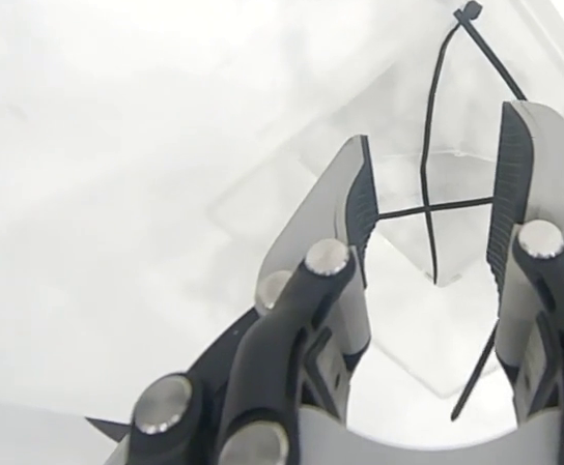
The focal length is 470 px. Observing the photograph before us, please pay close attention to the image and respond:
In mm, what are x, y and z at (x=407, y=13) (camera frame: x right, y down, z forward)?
(34, -61, 119)

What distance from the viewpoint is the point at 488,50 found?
0.379 feet

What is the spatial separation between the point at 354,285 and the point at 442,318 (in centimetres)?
11.9

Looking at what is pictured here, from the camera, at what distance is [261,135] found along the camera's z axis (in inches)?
6.21

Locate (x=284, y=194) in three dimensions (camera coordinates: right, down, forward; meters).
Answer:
(0.002, -0.014, 0.171)

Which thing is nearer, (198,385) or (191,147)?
(198,385)

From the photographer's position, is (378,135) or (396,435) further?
(396,435)

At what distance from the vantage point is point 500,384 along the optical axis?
0.211 meters

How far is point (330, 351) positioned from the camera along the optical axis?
8.8 centimetres

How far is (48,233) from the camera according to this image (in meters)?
0.206

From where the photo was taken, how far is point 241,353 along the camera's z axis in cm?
8.5

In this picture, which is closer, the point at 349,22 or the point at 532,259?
the point at 532,259

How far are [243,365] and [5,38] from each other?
5.17 inches

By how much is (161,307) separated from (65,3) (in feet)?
0.392

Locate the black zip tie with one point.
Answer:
(427, 211)

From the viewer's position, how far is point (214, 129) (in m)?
0.161

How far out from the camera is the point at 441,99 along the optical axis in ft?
0.436

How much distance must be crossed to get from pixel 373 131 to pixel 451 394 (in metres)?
0.141
